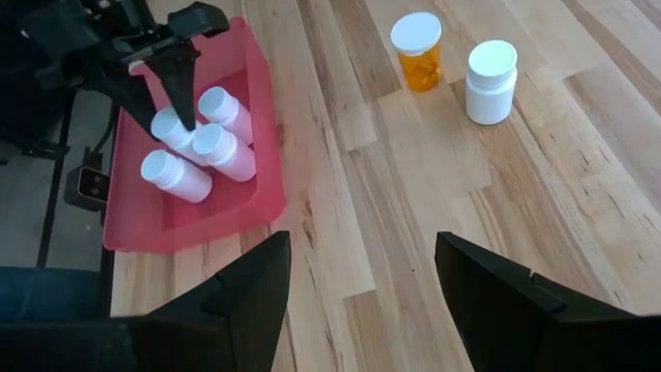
Please tell me the depth of the amber pill bottle at pixel (416, 31) as seen from the camera. I need it in cm.

30.5

Okay, and how long is the white bottle at pixel (492, 58)? I need it in cm.

7.3

In three-dimensional space, how far apart are the amber pill bottle at pixel (416, 31) and the white bottle at pixel (492, 58)? I need it in cm.

7.6

Edge to edge, how wide is the white bottle at pixel (492, 58)? I need it in cm.

3.7

Range to the white bottle at pixel (492, 58)? I need it in cm.

26.3

